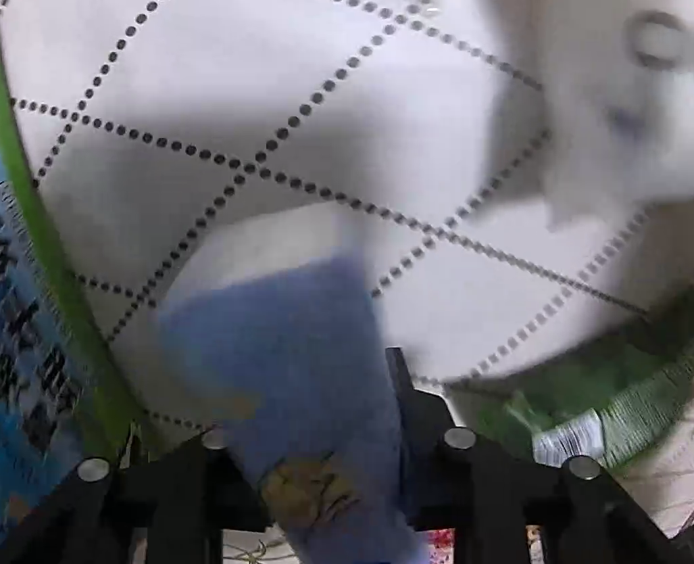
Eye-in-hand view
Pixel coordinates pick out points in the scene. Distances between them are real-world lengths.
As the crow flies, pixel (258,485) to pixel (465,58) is 9.1 centimeters.
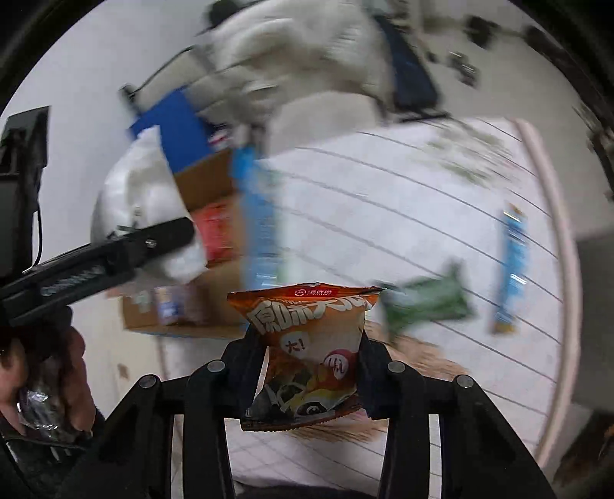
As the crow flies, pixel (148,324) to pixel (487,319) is 59.4 centimeters.
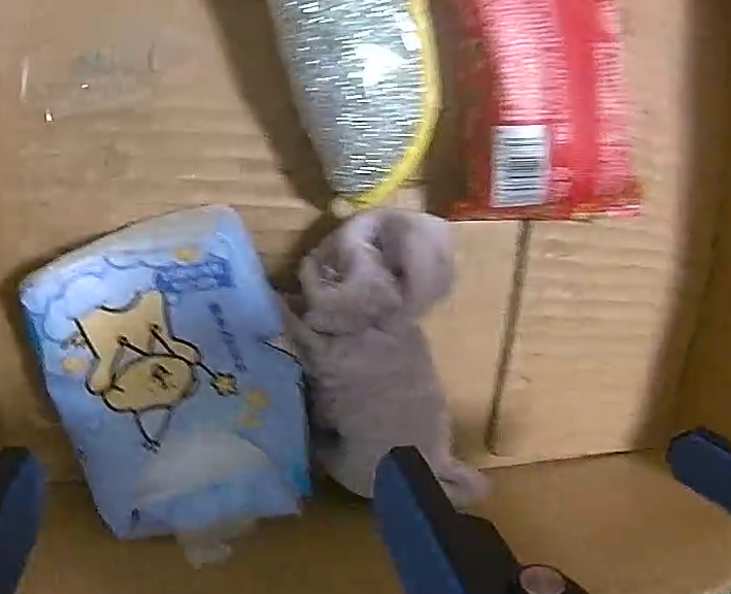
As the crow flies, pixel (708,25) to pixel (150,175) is 24.7 centimeters.
